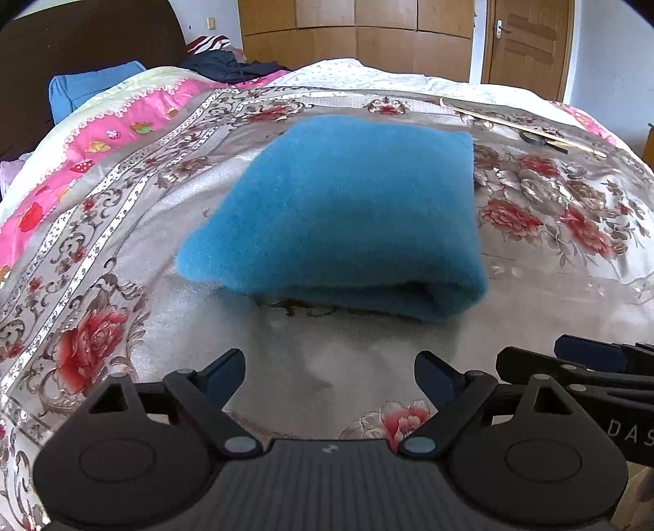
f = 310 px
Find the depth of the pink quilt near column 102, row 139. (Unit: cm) Roughly 45.2 centimetres.
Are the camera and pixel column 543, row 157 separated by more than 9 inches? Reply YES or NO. YES.
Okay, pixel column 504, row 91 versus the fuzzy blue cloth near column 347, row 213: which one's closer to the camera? The fuzzy blue cloth near column 347, row 213.
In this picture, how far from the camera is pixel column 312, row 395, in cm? Roughly 17.8 centimetres.
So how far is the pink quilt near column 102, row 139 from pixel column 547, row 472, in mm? Roughly 745 millimetres.
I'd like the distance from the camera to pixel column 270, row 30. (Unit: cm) Roughly 163.7 centimetres.
